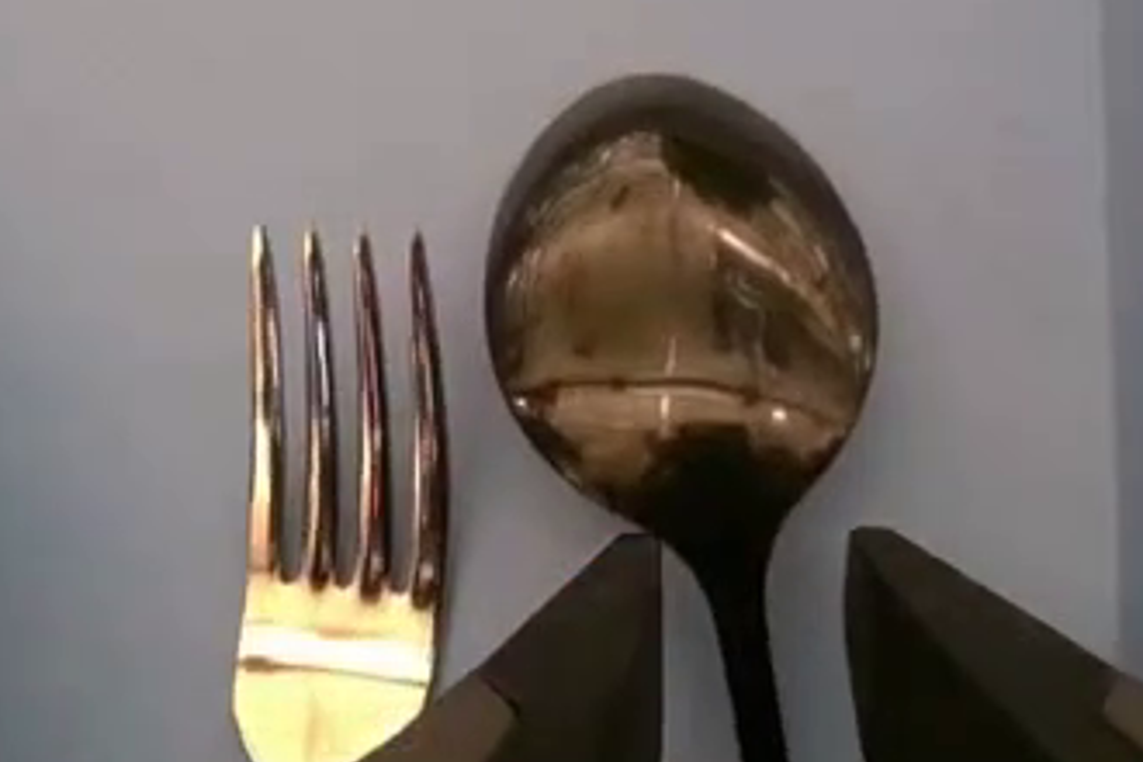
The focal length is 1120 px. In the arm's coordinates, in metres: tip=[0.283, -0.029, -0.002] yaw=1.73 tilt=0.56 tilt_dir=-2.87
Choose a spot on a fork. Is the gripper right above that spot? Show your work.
Fork: pixel (337, 680)
Spot straight below the gripper: (748, 573)
Error right in the image ≈ -0.042 m
Error up in the image ≈ -0.011 m
Image right, in the arm's axes = (cos(yaw), sin(yaw)) = (cos(1.73), sin(1.73)) = (-0.159, 0.987)
Image up, in the arm's axes = (-sin(yaw), cos(yaw)) = (-0.987, -0.159)
Move = error right * image right + error up * image up = -0.042 * (-0.159, 0.987) + (-0.011) * (-0.987, -0.159) = (0.018, -0.040) m
New position = tip + move = (0.283, -0.029) + (0.018, -0.040) = (0.301, -0.069) m
Length of the move = sqrt(0.018^2 + (-0.040)^2) = 0.044 m
Lined up (within 0.02 m)? 0.044 >= 0.02, so no
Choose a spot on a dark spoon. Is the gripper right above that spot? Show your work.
Dark spoon: pixel (677, 306)
Spot straight below the gripper: (748, 573)
Error right in the image ≈ -0.007 m
Error up in the image ≈ 0.024 m
Image right, in the arm's axes = (cos(yaw), sin(yaw)) = (cos(1.73), sin(1.73)) = (-0.159, 0.987)
Image up, in the arm's axes = (-sin(yaw), cos(yaw)) = (-0.987, -0.159)
Move = error right * image right + error up * image up = -0.007 * (-0.159, 0.987) + 0.024 * (-0.987, -0.159) = (-0.023, -0.011) m
New position = tip + move = (0.283, -0.029) + (-0.023, -0.011) = (0.260, -0.040) m
Length of the move = sqrt((-0.023)^2 + (-0.011)^2) = 0.025 m
Lined up (within 0.02 m)? 0.025 >= 0.02, so no
